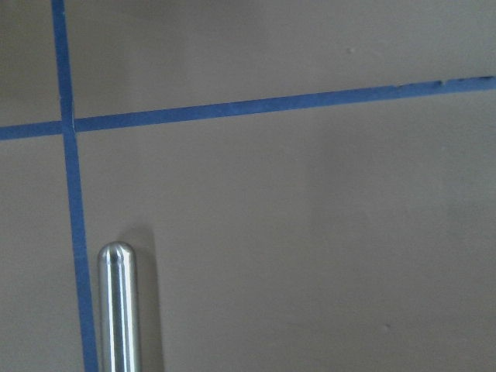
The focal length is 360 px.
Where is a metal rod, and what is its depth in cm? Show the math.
Pixel: (116, 257)
Endpoints: (101, 307), (137, 306)
Size in the image = sqrt((137 - 101)^2 + (307 - 306)^2) = 36 px
Actual size ≈ 2.3 cm
Distance from the camera = focal length * actual size / size in the image = 360 * 2.3 / 36 = 23.0 cm
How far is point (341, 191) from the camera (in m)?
0.233
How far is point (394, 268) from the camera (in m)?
0.231
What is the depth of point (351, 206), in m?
0.233
